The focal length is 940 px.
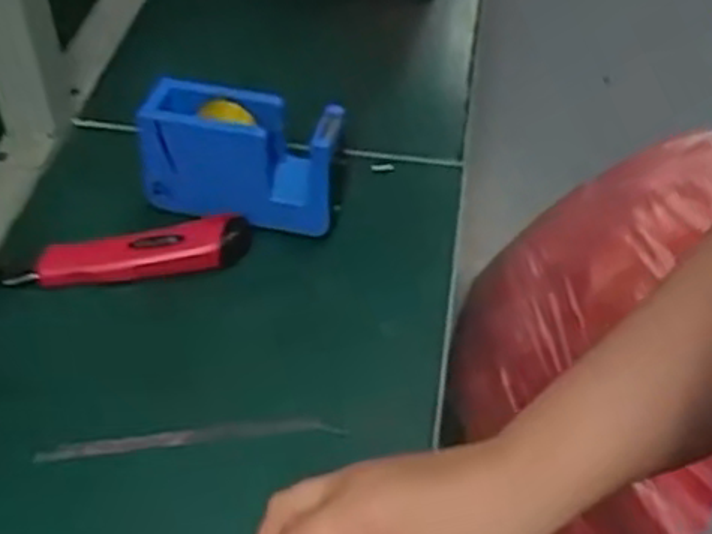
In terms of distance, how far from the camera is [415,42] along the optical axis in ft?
3.188

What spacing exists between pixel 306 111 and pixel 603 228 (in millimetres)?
444

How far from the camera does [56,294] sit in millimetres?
596

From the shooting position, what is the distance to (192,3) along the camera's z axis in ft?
3.157

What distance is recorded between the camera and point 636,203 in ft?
4.067

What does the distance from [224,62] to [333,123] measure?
1.509ft

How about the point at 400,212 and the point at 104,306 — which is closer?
the point at 104,306

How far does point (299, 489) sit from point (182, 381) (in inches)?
7.20

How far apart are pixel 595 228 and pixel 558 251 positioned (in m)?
0.059

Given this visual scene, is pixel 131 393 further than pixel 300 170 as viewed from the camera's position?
No

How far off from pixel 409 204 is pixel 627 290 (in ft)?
1.893

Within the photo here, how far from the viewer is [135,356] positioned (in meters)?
0.577

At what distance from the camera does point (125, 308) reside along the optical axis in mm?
593

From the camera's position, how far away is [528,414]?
1.331ft

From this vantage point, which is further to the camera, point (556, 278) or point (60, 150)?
point (556, 278)

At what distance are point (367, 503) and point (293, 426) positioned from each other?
150 mm

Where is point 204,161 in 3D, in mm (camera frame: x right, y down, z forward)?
(-99, -69, 617)

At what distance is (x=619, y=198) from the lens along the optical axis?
125.8 cm

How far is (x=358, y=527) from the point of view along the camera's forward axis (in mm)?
391

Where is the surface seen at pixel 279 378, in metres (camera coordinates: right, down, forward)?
(-0.048, 0.071, 0.595)

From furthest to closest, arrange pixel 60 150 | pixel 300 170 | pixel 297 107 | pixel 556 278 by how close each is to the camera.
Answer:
pixel 556 278
pixel 297 107
pixel 60 150
pixel 300 170

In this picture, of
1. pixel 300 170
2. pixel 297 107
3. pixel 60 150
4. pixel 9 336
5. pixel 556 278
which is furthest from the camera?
pixel 556 278

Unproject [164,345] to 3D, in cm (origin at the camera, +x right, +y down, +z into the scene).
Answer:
(-11.9, 4.9, 58.0)
